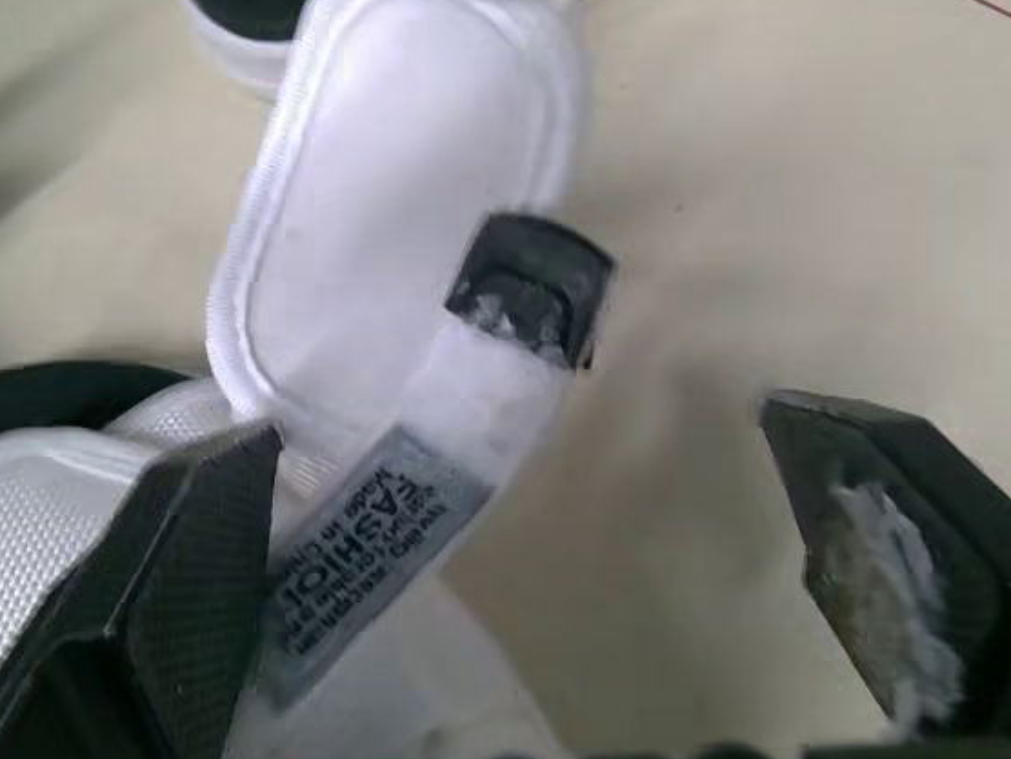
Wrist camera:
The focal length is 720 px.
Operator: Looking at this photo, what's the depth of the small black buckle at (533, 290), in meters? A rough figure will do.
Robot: 0.09 m
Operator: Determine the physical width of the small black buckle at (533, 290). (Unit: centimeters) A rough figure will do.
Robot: 2 cm
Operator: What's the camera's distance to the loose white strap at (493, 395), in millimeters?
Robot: 86 mm
